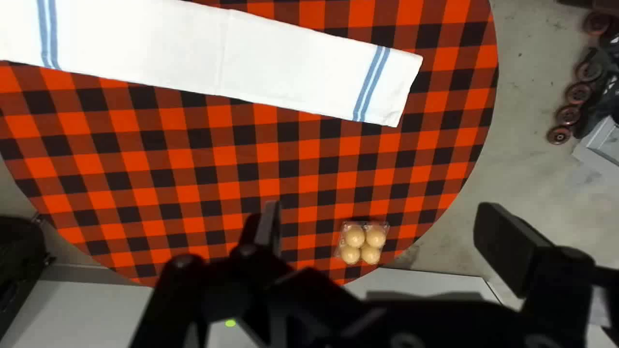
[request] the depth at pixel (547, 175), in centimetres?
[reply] 173 cm.
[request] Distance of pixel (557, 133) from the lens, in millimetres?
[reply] 1601 mm.
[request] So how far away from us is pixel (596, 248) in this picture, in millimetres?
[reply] 2050 mm.
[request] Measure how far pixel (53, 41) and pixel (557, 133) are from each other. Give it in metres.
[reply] 1.84 m.
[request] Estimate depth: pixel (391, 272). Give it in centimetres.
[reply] 191 cm.
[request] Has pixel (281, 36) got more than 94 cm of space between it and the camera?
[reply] No.
